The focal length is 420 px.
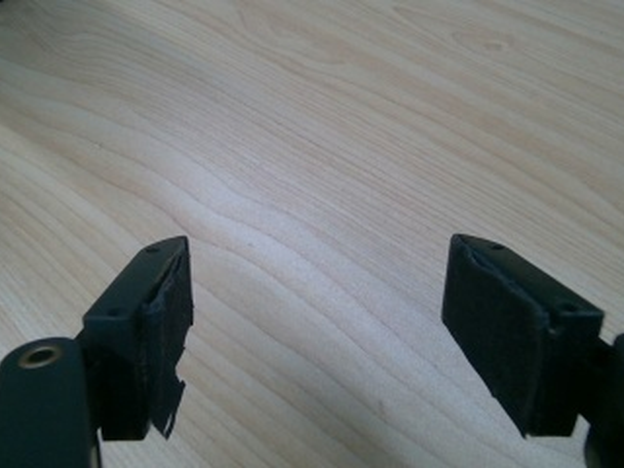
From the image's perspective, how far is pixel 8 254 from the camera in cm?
16.1

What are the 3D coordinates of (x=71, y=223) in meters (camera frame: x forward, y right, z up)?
(0.169, -0.101, 0.004)

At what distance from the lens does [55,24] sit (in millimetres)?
238

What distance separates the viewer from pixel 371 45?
236mm

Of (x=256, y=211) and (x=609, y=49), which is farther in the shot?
(x=609, y=49)

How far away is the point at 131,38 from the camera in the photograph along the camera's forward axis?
0.234 meters

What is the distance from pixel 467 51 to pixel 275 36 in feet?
0.347

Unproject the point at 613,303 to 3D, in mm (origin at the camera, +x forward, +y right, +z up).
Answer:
(165, 112, -26)

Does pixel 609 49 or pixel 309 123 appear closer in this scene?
pixel 309 123

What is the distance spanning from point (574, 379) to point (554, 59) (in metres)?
0.222

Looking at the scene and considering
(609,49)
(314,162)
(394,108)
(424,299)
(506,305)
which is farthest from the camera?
(609,49)

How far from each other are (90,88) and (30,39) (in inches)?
2.42

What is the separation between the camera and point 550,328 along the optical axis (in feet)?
0.227

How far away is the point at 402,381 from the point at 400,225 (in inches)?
2.47

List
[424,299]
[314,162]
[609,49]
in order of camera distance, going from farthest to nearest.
[609,49]
[314,162]
[424,299]

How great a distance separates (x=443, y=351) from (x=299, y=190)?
0.281 ft

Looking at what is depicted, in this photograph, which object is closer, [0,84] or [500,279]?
[500,279]

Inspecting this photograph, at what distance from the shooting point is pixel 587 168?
0.199m

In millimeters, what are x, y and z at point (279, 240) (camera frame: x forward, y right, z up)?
(170, -13, -3)

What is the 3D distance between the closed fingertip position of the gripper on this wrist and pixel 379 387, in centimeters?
5.7

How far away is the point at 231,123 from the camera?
20.2 centimetres

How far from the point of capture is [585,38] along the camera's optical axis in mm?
248

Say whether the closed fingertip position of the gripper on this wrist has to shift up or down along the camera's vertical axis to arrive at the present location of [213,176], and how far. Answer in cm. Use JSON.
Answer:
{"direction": "up", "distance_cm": 3.4}

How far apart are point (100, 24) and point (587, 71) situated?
272 millimetres

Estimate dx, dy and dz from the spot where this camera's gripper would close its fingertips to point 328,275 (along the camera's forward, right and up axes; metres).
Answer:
(0.051, 0.005, -0.008)

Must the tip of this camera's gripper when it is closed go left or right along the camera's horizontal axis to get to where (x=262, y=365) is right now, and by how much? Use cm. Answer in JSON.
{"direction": "left", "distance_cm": 1.8}

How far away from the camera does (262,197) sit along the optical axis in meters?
0.181
